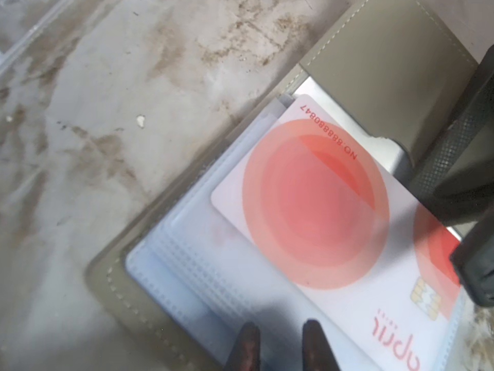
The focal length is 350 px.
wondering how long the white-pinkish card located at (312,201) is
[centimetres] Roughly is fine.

9 centimetres

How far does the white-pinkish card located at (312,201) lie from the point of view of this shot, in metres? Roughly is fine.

0.11 metres

